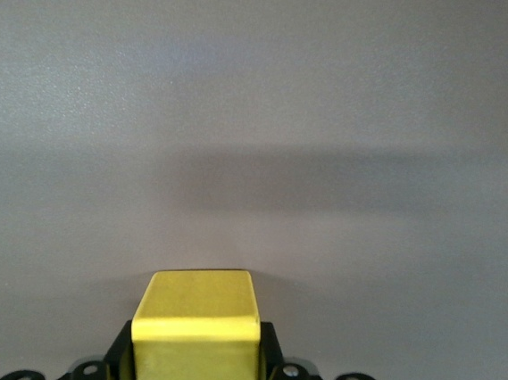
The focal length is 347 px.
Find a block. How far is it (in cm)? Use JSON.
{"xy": [195, 358], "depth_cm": 13.4}
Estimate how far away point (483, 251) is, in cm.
17.8
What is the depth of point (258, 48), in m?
0.154
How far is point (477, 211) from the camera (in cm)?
17.3
